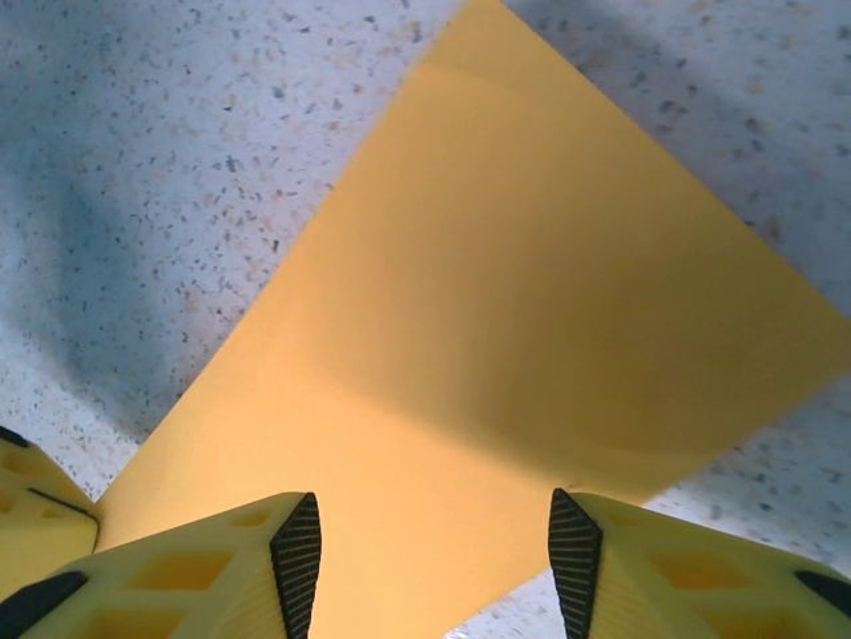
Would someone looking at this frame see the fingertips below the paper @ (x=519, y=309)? Yes.
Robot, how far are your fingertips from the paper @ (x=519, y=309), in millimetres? That's about 49 mm.
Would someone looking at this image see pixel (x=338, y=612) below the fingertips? Yes.
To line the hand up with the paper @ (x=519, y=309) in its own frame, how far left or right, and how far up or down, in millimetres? It's 19 mm to the right and 23 mm up in the gripper's frame.
